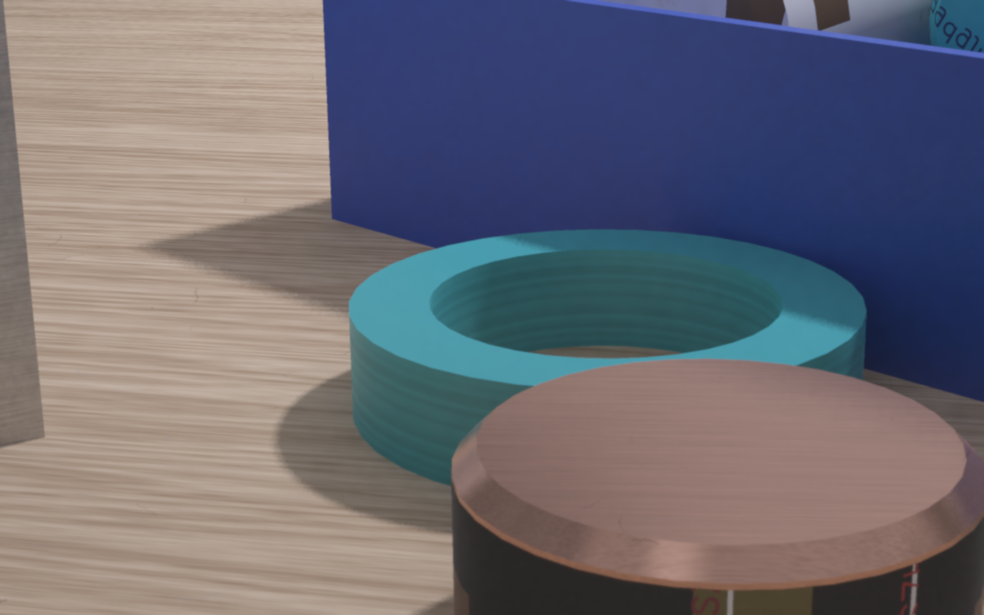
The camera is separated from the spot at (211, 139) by 662 mm.
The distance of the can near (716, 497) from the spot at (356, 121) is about 286 mm.
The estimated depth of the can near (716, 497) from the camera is 276 mm.
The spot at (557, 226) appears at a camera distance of 490 mm.
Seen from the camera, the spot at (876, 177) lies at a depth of 415 mm.
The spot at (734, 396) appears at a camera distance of 316 mm.
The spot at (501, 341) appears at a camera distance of 438 mm.
